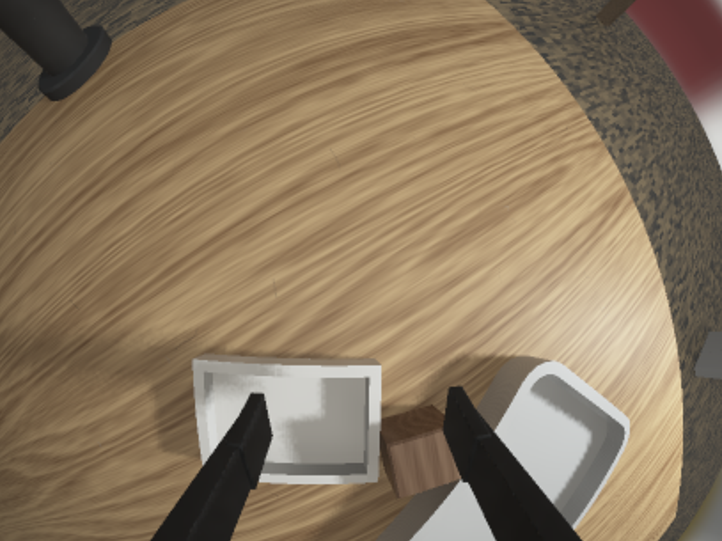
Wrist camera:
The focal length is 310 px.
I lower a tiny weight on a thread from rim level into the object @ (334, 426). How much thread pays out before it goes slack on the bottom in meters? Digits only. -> 0.014
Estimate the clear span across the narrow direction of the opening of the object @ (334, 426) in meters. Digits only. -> 0.059
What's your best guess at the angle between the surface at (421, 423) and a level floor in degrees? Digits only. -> 90
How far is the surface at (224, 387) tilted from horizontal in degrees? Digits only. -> 0
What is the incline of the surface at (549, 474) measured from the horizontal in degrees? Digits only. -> 0
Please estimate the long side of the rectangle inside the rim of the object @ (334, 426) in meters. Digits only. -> 0.088
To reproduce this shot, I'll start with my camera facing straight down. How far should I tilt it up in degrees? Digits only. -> 10
